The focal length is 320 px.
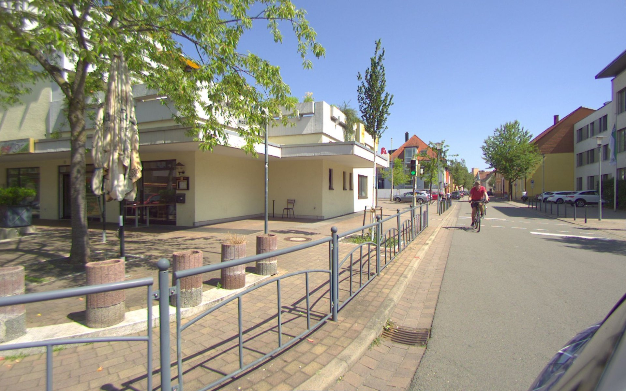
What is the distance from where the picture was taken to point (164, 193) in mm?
15806

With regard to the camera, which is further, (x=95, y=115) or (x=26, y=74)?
(x=95, y=115)

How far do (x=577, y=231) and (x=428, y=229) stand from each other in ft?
20.1

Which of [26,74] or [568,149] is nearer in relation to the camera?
[26,74]

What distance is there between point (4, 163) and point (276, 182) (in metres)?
14.0

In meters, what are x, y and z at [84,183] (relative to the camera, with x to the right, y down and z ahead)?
(-4.28, -0.15, 6.19)

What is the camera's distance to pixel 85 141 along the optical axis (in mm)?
6168

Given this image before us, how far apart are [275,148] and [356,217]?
17.8 feet

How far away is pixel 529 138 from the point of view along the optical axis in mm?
45538

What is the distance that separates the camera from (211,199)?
12511 mm

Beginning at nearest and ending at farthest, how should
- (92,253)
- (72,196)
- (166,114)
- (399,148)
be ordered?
(72,196) < (92,253) < (166,114) < (399,148)

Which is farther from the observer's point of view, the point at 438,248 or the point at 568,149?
the point at 568,149

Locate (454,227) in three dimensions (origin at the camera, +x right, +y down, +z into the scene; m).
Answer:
(5.82, 1.36, 12.89)

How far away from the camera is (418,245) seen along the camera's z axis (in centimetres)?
839

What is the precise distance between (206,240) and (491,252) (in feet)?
23.7

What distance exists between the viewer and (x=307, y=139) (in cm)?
1514

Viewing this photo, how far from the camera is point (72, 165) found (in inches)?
240

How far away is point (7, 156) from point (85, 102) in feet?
34.4

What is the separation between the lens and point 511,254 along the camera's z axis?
7.72m

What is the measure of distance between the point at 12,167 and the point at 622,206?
134ft

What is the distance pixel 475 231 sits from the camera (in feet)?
38.8

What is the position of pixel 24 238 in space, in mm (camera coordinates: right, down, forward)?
(-7870, 1248, 8971)

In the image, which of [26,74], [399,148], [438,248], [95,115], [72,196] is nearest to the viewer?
[26,74]
